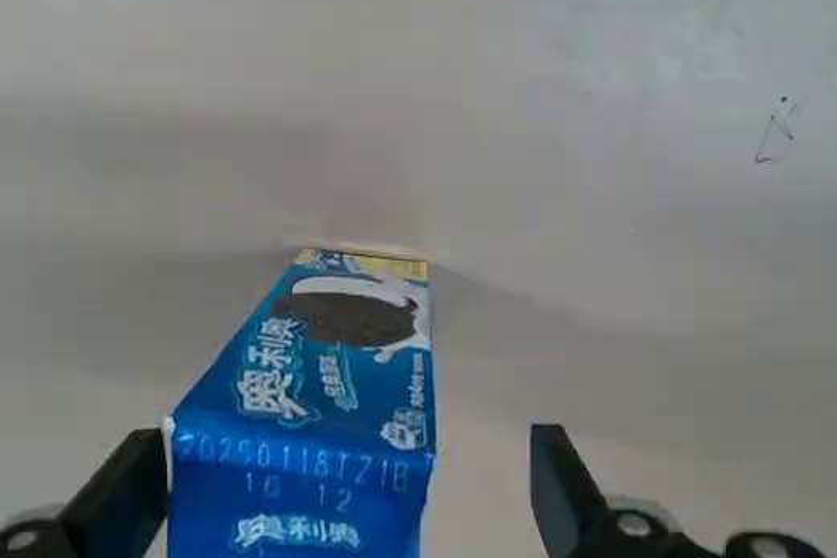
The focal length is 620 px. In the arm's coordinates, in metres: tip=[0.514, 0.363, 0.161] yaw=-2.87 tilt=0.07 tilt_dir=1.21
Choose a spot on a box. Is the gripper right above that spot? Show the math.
Box: at (301, 439)
Going straight down, the gripper lands at: (353, 431)
Gap right in the image: about -0.010 m
Gap up in the image: about 0.007 m
Image right, in the arm's axes = (cos(yaw), sin(yaw)) = (cos(-2.87), sin(-2.87)) = (-0.963, -0.268)
Image up, in the arm's axes = (-sin(yaw), cos(yaw)) = (0.268, -0.963)
Move = gap right * image right + gap up * image up = -0.010 * (-0.963, -0.268) + 0.007 * (0.268, -0.963) = (0.012, -0.004) m
Goal = tip + move = (0.514, 0.363) + (0.012, -0.004) = (0.526, 0.359) m
Length of the move = sqrt(0.012^2 + (-0.004)^2) = 0.013 m
Lined up (within 0.02 m)? 0.013 < 0.02, so yes
